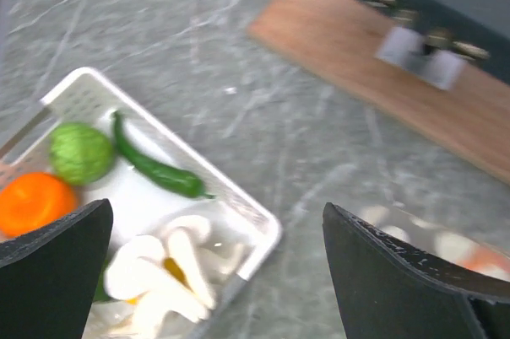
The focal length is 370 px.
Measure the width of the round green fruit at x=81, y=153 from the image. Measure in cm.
Best guess: 7.0 centimetres.
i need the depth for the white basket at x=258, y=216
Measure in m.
Somewhere near 0.378 metres.
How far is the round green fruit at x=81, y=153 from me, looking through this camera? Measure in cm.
The round green fruit at x=81, y=153 sits about 40.2 centimetres away.
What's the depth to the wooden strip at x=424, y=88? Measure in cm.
Estimated at 47.2 centimetres.
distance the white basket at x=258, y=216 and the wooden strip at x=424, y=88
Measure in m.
~0.286 metres
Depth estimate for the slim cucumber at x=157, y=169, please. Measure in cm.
I'd say 43.0 centimetres.
